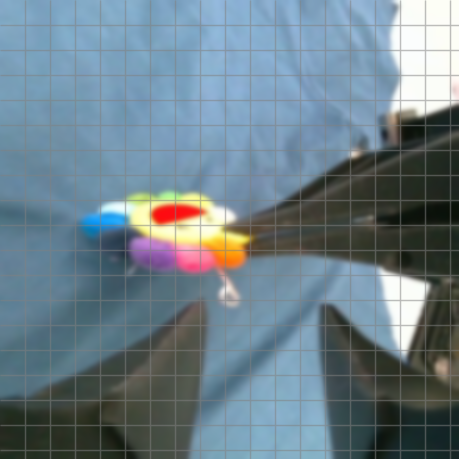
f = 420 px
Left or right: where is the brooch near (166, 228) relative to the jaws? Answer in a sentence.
The lateral correction needed for the brooch near (166, 228) is to the left.
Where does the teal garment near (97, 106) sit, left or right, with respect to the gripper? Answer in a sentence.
From the hand's current position, the teal garment near (97, 106) is to the left.
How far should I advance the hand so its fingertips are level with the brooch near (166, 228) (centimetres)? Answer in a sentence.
Depth-wise, along the approach, the brooch near (166, 228) lies in front of the fingers by 3.5cm.
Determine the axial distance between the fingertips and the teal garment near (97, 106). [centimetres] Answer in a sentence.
The approach depth from the fingertips to the teal garment near (97, 106) is about 11.2cm.
